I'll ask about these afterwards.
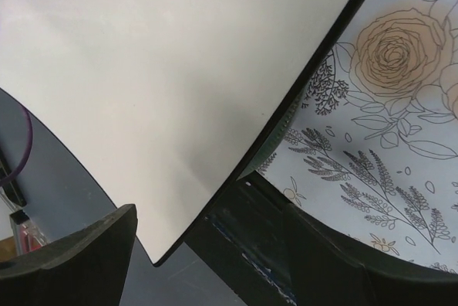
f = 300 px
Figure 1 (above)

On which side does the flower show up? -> right
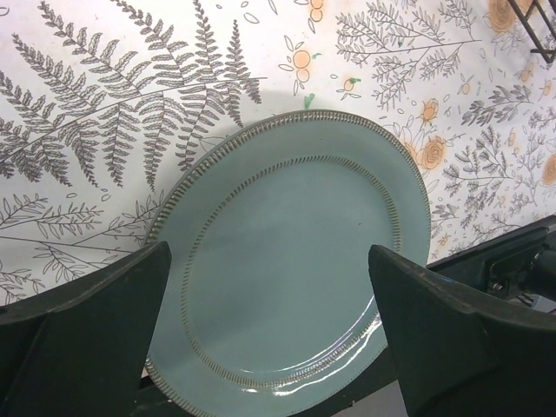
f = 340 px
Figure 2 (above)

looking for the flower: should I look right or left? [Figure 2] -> right
